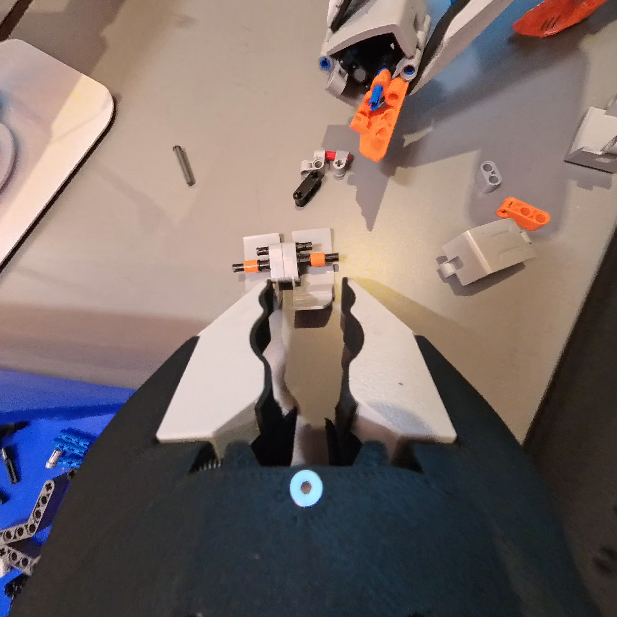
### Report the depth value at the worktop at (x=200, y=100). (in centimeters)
About 19.5cm.

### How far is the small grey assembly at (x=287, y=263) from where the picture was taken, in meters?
That's 0.148m.

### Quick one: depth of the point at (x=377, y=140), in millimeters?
Estimated at 118mm.

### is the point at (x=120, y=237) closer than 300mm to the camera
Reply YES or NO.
YES

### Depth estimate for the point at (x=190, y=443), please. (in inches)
Somewhere near 2.4in.

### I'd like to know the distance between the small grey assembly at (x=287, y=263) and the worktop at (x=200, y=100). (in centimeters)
15.6cm or so.

